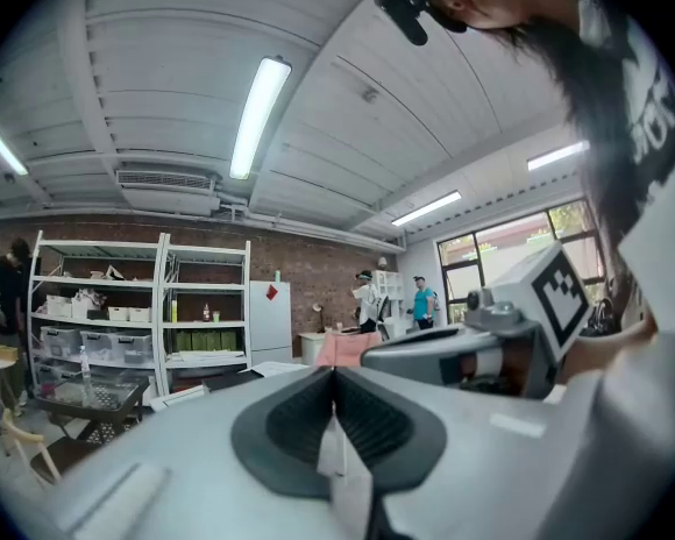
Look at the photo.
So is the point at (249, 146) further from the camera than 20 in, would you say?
yep
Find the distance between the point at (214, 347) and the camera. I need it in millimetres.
1709
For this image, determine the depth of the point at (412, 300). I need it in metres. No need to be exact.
4.50
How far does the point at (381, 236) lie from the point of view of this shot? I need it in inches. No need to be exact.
185
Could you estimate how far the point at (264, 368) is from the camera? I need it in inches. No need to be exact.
38
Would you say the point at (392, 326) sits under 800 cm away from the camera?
yep
